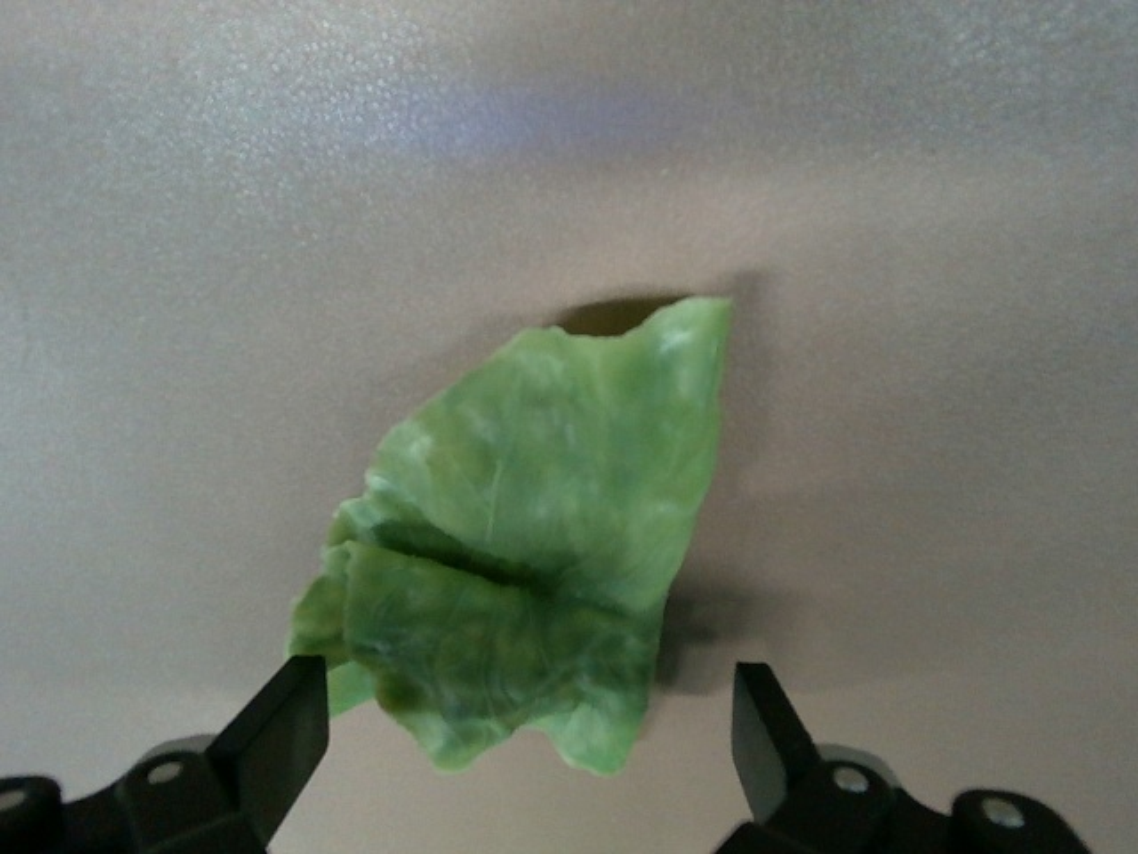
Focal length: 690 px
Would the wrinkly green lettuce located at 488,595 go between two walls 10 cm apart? yes
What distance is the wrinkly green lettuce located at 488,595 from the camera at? about 13.6 cm
